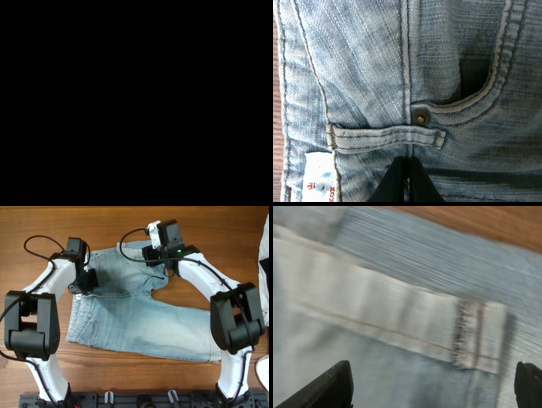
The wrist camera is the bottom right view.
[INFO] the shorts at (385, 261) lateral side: Left.
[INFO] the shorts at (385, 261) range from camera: 7 inches.
